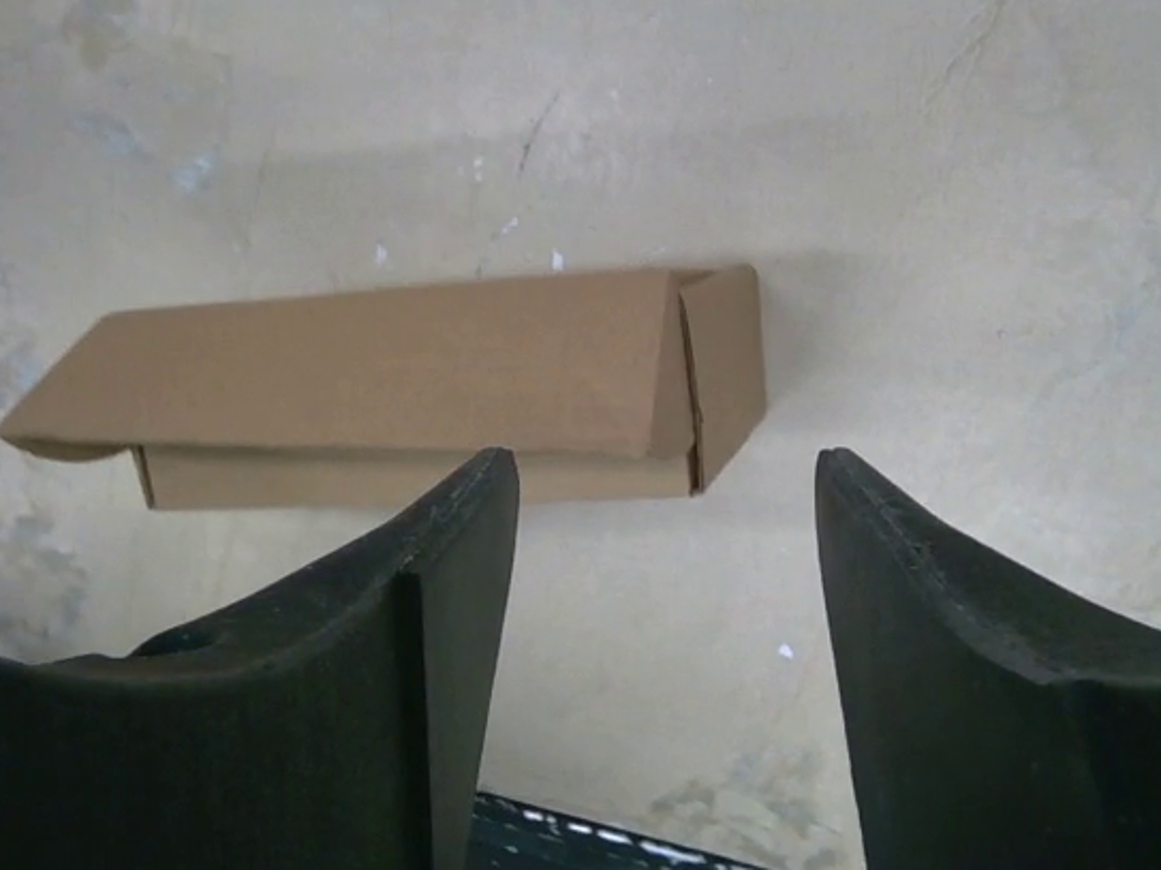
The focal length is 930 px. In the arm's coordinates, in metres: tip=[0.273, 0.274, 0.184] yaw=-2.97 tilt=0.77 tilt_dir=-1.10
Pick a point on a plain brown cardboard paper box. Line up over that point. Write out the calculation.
Plain brown cardboard paper box: pixel (306, 400)
Where the gripper would land: (811, 331)
Error right in the image ≈ -0.111 m
Error up in the image ≈ -0.006 m
Image right, in the arm's axes = (cos(yaw), sin(yaw)) = (cos(-2.97), sin(-2.97)) = (-0.985, -0.171)
Image up, in the arm's axes = (-sin(yaw), cos(yaw)) = (0.171, -0.985)
Move = error right * image right + error up * image up = -0.111 * (-0.985, -0.171) + (-0.006) * (0.171, -0.985) = (0.108, 0.025) m
New position = tip + move = (0.273, 0.274) + (0.108, 0.025) = (0.381, 0.299) m
Length of the move = sqrt(0.108^2 + 0.025^2) = 0.111 m
Lined up to begin with (within 0.02 m)? 0.111 >= 0.02, so no
